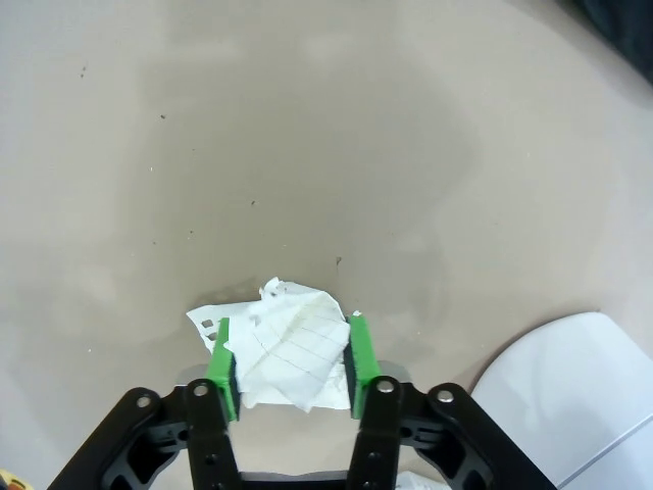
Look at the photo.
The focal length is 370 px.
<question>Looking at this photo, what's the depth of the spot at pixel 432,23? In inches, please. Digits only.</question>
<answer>4.3</answer>
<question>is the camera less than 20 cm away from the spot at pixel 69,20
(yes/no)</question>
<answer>Yes</answer>
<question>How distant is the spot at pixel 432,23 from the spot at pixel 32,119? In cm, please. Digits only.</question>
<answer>15.2</answer>
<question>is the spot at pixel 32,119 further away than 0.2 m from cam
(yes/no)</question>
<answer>No</answer>
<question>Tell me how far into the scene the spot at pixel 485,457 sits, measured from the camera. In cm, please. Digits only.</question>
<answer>7.3</answer>
